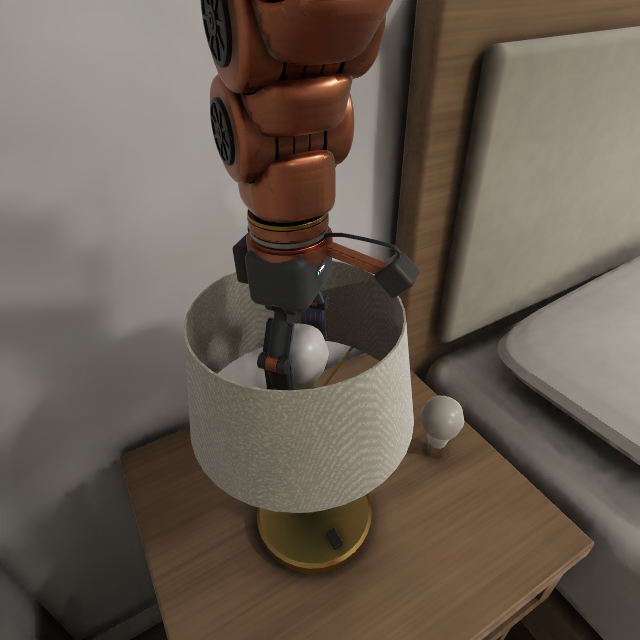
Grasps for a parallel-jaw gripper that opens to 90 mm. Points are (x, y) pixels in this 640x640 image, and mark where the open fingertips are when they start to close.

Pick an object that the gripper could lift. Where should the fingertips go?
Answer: [[412, 413], [470, 429]]

